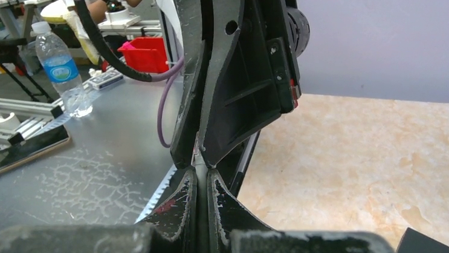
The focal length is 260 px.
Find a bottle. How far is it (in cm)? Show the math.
Location: (52, 51)
Endpoints: (48, 75), (74, 62)
Size in pixels = √((74 − 48)² + (75 − 62)²) = 29 px
True size ≈ 6.3 cm
Depth = focal length × true size / size in pixels = 260 × 6.3 / 29 = 56.5 cm
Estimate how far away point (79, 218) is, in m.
0.405
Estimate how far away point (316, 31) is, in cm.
60.6
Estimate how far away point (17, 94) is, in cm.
270.0
